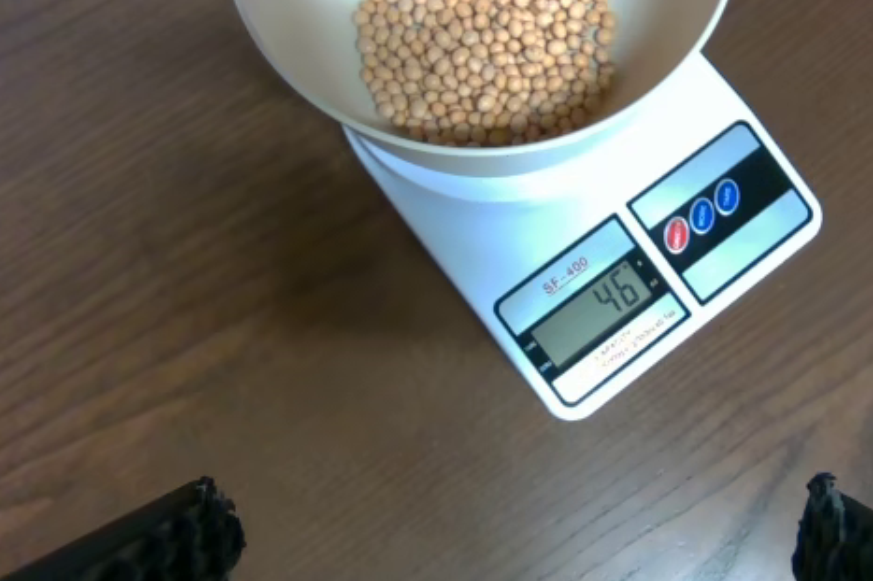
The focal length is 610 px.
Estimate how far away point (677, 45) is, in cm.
20.4
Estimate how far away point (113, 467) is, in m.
0.259
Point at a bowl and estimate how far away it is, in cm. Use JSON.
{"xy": [296, 8], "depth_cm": 22.4}
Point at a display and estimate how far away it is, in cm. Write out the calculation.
Location: (615, 294)
Endpoints: (544, 349), (640, 277)
Size in pixels = √((640 − 544)² + (349 − 277)²) = 120 px
Physical size ≈ 5.1 cm
Distance = focal length × physical size ÷ size in pixels = 610 × 5.1 ÷ 120 = 25.9 cm
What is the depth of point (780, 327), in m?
0.275
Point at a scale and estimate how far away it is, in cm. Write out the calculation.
Location: (599, 251)
Endpoints: (455, 283), (723, 80)
Size in pixels = √((723 − 455)² + (283 − 80)²) = 336 px
Physical size ≈ 15.1 cm
Distance = focal length × physical size ÷ size in pixels = 610 × 15.1 ÷ 336 = 27.4 cm
